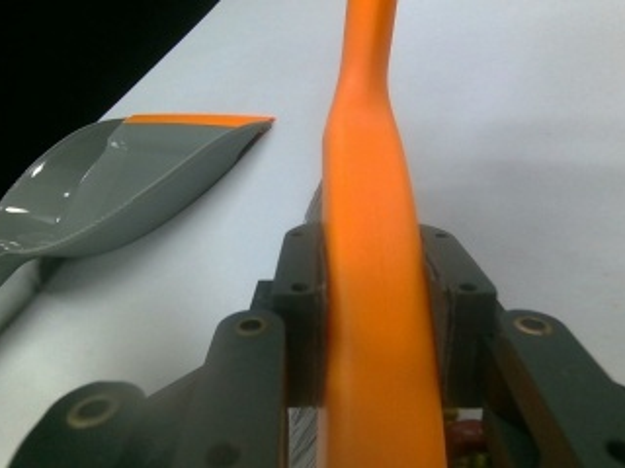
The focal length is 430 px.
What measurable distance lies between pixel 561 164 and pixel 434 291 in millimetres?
106

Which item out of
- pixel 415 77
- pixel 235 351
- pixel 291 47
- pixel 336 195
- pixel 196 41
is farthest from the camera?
pixel 196 41

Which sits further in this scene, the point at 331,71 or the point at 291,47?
the point at 291,47

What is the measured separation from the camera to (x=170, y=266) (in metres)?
0.222

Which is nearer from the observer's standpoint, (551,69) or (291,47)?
(551,69)

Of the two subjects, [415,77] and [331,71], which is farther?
[331,71]

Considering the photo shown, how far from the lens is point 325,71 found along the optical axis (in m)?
0.279

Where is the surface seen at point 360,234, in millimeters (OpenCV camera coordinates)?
(10, 0, 84)

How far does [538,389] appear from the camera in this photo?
0.053 metres

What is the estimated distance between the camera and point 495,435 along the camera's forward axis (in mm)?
64

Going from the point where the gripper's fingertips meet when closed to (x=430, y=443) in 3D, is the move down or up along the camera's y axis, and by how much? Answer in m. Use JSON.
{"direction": "down", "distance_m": 0.027}

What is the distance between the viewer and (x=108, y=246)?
0.814 ft

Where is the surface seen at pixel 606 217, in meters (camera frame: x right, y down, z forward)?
(0.094, -0.005, 0.132)

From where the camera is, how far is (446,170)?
17.6 cm

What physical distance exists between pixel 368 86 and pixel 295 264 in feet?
0.163

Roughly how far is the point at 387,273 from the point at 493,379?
2.6 centimetres

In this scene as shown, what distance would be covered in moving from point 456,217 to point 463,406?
0.095m

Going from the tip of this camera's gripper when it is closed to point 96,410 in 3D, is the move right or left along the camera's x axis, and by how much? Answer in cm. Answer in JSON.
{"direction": "left", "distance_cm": 4.2}

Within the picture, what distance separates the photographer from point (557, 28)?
0.655 feet

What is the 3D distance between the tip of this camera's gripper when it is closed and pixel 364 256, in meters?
0.030

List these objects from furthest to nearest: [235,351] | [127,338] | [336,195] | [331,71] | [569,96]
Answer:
1. [331,71]
2. [127,338]
3. [569,96]
4. [336,195]
5. [235,351]

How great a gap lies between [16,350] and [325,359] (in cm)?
23.5

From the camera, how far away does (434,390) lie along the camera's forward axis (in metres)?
0.073

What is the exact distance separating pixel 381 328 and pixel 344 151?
0.135 feet

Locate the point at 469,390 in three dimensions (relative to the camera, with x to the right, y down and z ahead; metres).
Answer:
(0.028, 0.028, 0.075)

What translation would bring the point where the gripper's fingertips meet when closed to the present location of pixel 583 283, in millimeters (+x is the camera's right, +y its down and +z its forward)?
(68, 9, 11)

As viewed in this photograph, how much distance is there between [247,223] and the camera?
0.706ft
